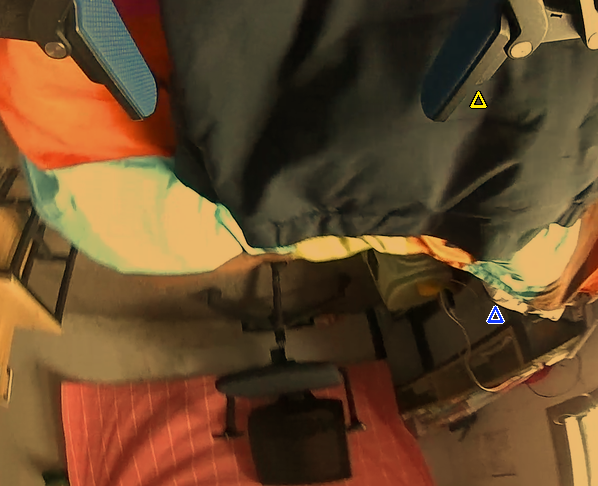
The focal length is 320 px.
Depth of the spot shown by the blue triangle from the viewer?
121 cm
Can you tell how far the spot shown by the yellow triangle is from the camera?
16 cm
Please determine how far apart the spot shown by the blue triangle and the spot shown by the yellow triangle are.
137 cm
